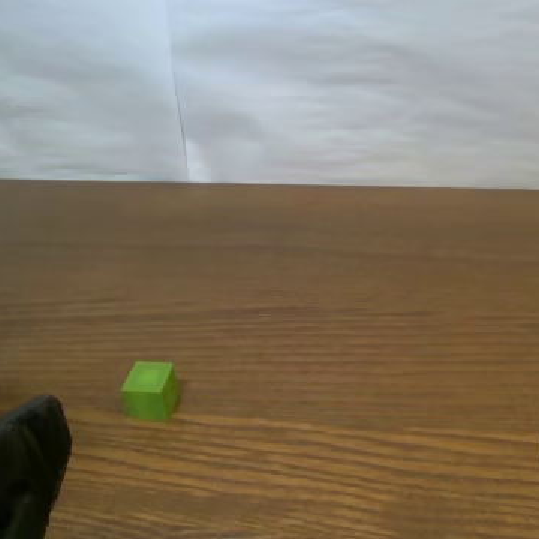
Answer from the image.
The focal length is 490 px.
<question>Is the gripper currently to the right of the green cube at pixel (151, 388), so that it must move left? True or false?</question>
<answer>True.</answer>
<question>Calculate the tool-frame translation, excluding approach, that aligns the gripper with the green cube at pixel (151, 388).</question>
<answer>99 mm to the left / 134 mm down.</answer>
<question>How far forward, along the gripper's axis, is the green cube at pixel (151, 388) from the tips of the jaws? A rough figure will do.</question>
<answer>Around 160 mm.</answer>
